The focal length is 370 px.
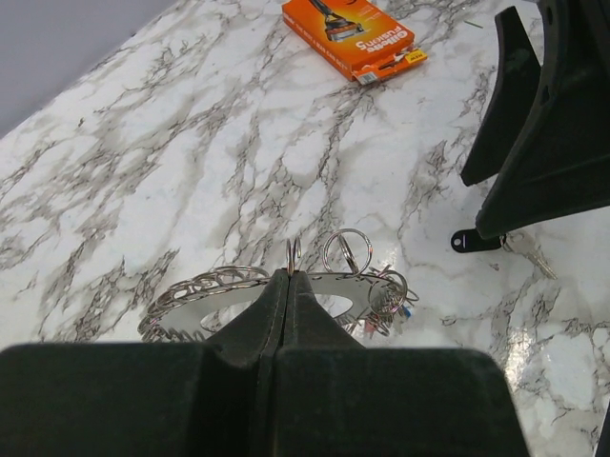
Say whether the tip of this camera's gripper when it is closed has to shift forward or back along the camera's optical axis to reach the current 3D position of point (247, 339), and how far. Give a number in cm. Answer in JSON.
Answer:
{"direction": "back", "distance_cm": 6.8}

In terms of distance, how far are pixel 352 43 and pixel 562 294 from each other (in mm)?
375

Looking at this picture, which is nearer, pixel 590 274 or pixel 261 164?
pixel 590 274

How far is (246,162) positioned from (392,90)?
0.201 m

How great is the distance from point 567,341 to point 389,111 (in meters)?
0.294

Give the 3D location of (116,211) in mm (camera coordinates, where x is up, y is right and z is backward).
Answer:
(23, -209, -407)

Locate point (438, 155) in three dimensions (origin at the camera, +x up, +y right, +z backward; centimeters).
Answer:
(8.3, 14.2, -40.1)

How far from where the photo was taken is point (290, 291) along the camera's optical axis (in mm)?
121

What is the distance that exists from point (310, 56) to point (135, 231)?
32.3cm

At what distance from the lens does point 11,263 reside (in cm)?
38.7

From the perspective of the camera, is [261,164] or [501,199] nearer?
[501,199]

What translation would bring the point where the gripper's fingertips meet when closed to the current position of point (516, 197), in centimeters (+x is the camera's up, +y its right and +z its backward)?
(3.8, 11.9, -5.1)

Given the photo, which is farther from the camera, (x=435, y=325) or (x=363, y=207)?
(x=363, y=207)

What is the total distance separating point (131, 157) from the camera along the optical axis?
17.55 inches

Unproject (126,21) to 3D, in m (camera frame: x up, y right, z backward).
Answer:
(0.324, -0.277, -0.564)

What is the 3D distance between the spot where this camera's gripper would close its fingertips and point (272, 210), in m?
0.244

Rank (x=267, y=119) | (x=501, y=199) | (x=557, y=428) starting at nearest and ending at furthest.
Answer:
(x=501, y=199)
(x=557, y=428)
(x=267, y=119)

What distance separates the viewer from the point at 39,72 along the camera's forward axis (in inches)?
19.59

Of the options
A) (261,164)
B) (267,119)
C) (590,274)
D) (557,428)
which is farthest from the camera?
(267,119)

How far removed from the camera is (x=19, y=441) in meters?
0.029

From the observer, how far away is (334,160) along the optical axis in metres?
0.413

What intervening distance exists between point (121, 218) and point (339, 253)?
239 mm

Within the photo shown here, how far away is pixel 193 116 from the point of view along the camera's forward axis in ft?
1.543

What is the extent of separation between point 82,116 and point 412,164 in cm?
43.0

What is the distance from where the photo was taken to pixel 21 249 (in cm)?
39.4

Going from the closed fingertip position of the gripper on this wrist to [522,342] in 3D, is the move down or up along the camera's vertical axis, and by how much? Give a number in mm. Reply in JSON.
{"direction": "down", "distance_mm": 70}

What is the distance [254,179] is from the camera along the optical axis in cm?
41.1
